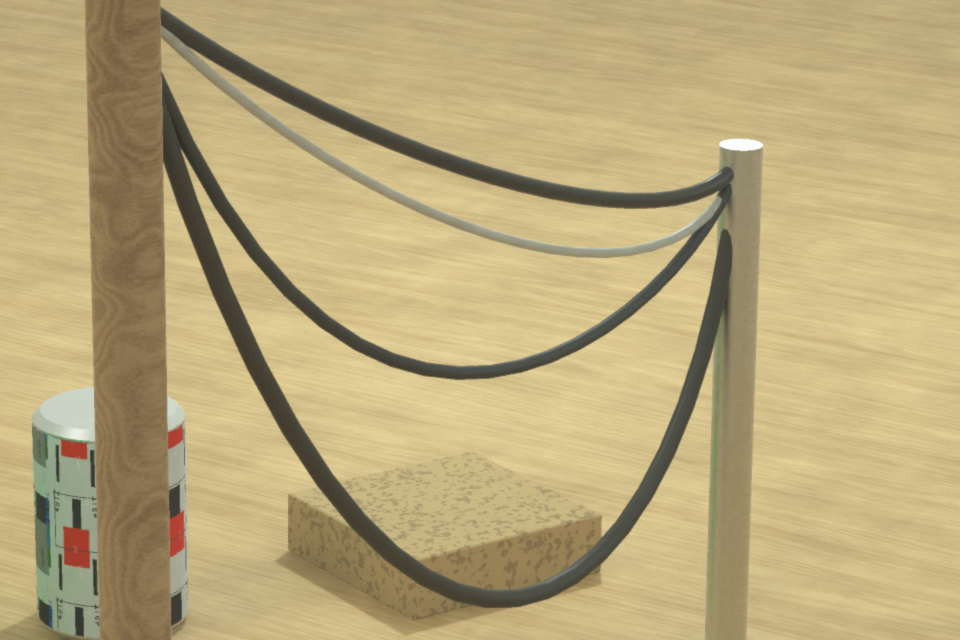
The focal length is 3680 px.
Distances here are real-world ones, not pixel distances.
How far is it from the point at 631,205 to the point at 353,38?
5.194 feet

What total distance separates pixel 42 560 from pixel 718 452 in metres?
0.41

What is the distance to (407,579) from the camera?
1.81 metres

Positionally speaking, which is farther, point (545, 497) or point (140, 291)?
point (545, 497)

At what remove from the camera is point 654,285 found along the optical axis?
4.795ft

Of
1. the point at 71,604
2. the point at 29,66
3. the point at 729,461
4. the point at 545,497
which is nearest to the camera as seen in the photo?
the point at 729,461

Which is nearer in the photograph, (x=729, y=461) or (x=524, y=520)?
(x=729, y=461)

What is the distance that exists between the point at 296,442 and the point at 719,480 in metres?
0.26

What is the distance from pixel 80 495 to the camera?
1.76 metres

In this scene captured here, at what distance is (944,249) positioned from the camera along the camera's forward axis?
244.1cm

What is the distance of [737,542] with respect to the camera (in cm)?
153.0

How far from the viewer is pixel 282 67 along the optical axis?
290.5 centimetres

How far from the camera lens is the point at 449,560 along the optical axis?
182.1cm

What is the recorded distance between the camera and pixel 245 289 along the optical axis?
2.34 metres

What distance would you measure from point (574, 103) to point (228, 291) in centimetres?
154.0

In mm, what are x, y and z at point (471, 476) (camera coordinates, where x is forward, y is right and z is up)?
(1923, -4, -82)

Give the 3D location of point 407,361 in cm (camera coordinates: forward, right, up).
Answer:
(136.0, -2.7, -1.5)
